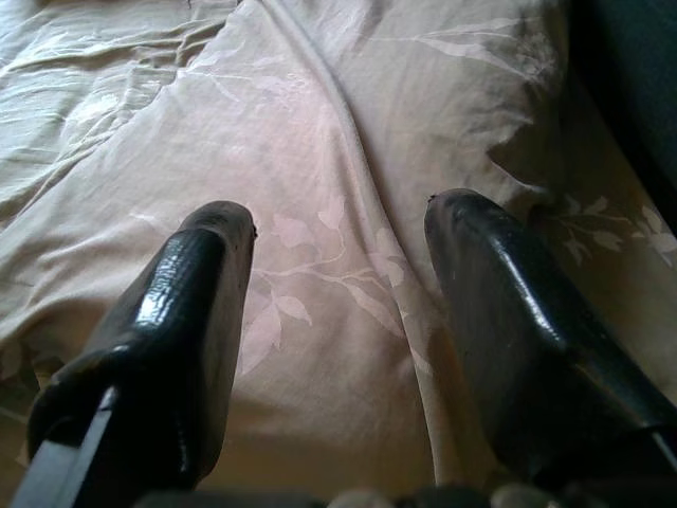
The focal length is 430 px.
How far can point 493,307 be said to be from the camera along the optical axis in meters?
0.07

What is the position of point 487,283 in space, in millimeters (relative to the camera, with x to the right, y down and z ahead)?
(25, 5, 69)

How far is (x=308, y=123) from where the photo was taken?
316mm

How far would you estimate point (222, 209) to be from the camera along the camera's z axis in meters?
0.09

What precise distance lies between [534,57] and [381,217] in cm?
19.2

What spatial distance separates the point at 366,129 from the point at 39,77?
24.58 inches

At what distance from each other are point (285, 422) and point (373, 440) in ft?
0.14

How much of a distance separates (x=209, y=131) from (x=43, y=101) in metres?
0.45

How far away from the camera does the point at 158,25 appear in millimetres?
686

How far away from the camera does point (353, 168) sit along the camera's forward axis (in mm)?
275

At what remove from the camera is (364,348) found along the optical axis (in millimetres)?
206

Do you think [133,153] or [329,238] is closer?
[329,238]

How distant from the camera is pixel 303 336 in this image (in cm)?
21.5

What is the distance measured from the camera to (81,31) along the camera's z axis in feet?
2.36

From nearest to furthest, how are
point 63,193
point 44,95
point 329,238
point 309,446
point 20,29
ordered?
1. point 309,446
2. point 329,238
3. point 63,193
4. point 44,95
5. point 20,29

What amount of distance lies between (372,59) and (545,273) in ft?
1.08

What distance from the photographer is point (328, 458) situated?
191 millimetres

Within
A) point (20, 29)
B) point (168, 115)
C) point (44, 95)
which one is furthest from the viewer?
point (20, 29)

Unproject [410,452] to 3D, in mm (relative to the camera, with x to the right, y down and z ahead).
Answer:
(36, 95, 195)

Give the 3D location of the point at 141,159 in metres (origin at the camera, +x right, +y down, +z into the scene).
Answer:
(-0.151, -0.071, 0.326)

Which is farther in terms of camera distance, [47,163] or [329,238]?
[47,163]
